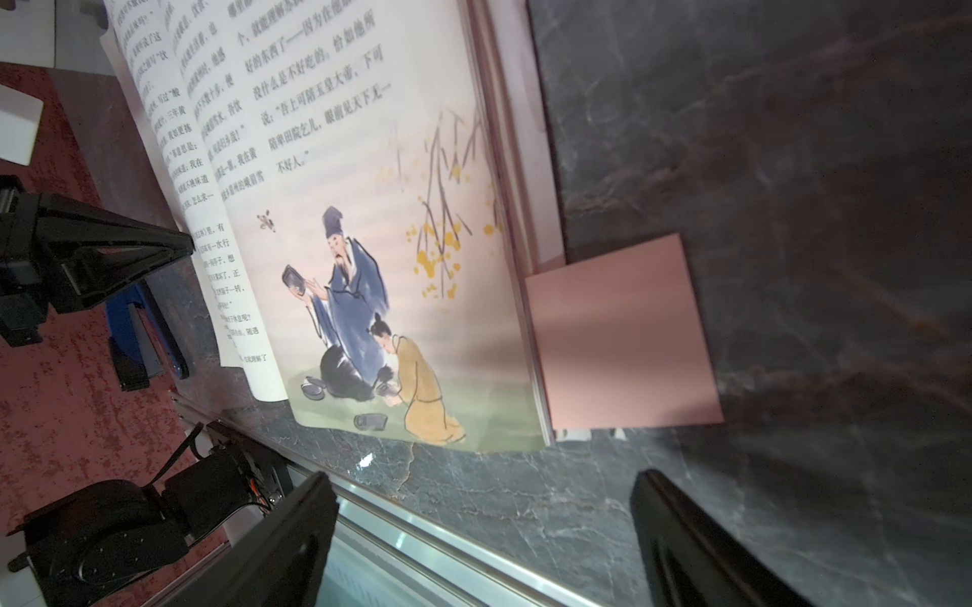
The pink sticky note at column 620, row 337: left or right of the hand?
Right, judging by the image.
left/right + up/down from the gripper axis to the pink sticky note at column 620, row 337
Go 1.7 inches to the right and 1.2 inches up.
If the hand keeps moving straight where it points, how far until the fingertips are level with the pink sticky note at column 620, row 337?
Estimated 1.0 inches.
